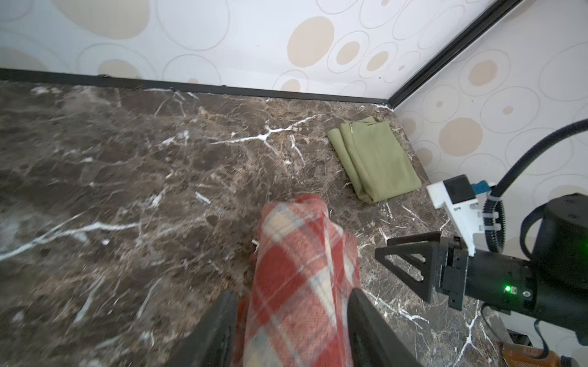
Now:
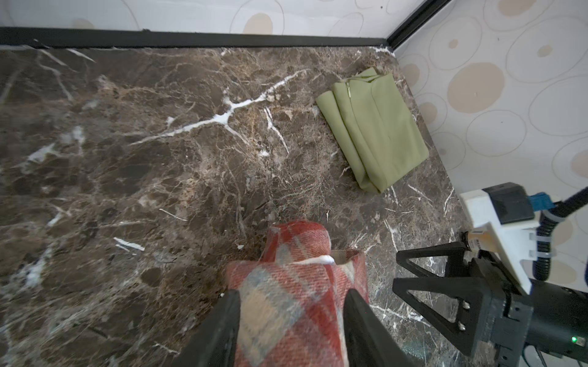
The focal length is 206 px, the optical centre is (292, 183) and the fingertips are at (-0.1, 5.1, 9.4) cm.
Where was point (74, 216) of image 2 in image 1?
[178, 175]
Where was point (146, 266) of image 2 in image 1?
[210, 213]
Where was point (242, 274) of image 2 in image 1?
[271, 207]
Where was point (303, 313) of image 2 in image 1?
[305, 223]
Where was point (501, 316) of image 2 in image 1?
[446, 265]
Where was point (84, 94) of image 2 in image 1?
[191, 114]
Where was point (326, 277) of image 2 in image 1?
[319, 211]
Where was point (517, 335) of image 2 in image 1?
[460, 280]
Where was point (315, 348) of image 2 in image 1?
[310, 237]
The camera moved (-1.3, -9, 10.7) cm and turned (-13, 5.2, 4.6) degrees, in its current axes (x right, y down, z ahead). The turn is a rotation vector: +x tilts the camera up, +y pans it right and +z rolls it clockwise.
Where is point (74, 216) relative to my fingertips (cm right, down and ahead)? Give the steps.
Same point in image 1: (178, 175)
Lens distortion: small
Without the rotation = (178, 175) rotated by (13, -5.2, -4.6) degrees = (146, 136)
Shift in y = 136 - 216 = -80 px
Pixels from centre = 136 - 183 = -47 px
Depth = (focal length · move down - pixels from centre · move ahead) / shift = (206 · (-9) - (-47) · 10.7) / (-80) = (-1854 - (-502.9)) / (-80) = -1351.1 / (-80) = 16.9 cm
Right of the camera ≈ -17.9 cm
Down from the camera ≈ 2.5 cm
Offset = (right, down, depth) - fingertips = (-17.9, 2.5, 16.9) - (-0.1, 5.1, 9.4) = (-17.8, -2.6, 7.5) cm
Between the fingers? no
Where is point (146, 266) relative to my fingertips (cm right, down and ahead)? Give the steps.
Same point in image 1: (210, 213)
Lens distortion: small
Without the rotation = (210, 213) rotated by (13, -5.2, -4.6) degrees = (189, 174)
Shift in y = 174 - 266 = -92 px
Pixels from centre = 174 - 183 = -9 px
Depth = (focal length · move down - pixels from centre · move ahead) / shift = (206 · (-9) - (-9) · 10.7) / (-92) = (-1854 - (-96.3)) / (-92) = -1757.7 / (-92) = 19.1 cm
Right of the camera ≈ -13.6 cm
Down from the camera ≈ 7.2 cm
Offset = (right, down, depth) - fingertips = (-13.6, 7.2, 19.1) - (-0.1, 5.1, 9.4) = (-13.5, 2.1, 9.7) cm
Between the fingers? no
